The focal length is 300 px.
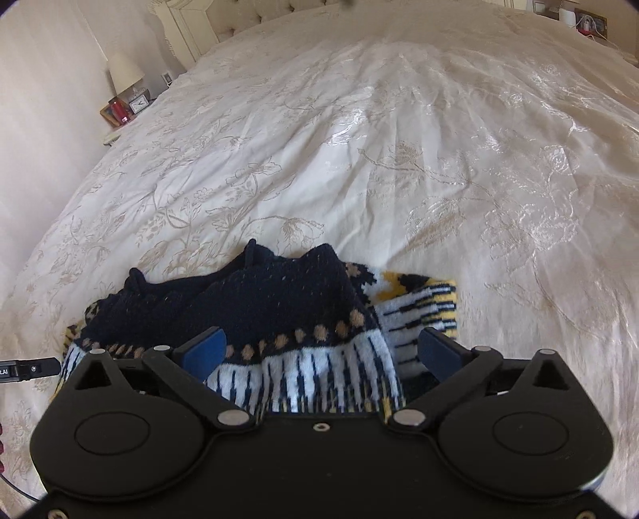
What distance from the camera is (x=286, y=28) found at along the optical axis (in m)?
0.864

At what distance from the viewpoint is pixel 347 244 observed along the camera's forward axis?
0.248 metres

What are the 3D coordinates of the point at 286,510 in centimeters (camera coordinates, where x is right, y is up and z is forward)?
(-0.6, -3.8, 3.4)

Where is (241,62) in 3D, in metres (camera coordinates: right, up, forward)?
(-0.278, 0.675, 0.817)

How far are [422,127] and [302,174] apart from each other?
0.163 metres

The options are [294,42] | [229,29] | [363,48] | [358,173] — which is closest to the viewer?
[358,173]

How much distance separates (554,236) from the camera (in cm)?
18.4

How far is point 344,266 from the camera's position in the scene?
233mm

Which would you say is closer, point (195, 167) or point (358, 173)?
point (358, 173)

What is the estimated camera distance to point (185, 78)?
91.7 centimetres

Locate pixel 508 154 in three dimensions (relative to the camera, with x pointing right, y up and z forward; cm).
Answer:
(19.8, 11.5, 25.9)

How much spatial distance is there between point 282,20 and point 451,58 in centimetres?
82.8

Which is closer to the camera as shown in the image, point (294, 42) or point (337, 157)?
point (337, 157)

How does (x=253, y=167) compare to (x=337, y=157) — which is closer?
(x=337, y=157)

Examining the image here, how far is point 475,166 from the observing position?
0.861ft

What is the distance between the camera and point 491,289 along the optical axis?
0.184m

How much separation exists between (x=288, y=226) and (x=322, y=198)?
4.4 centimetres

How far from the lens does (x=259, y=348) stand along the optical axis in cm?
20.0

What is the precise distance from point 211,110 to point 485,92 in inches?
22.46

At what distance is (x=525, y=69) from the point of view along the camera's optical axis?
1.262 feet

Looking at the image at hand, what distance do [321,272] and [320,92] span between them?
412 mm

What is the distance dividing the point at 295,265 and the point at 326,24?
3.315 ft

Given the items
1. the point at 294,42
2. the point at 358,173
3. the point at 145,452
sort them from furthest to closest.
1. the point at 294,42
2. the point at 358,173
3. the point at 145,452
